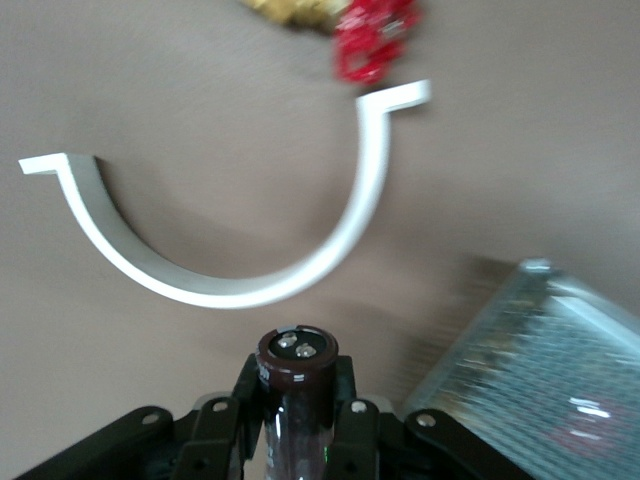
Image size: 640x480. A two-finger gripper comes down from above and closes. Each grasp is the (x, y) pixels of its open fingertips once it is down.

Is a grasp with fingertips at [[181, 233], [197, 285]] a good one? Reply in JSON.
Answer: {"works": false, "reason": "finger_hits_object"}

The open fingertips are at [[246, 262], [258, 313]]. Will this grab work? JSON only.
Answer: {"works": true}

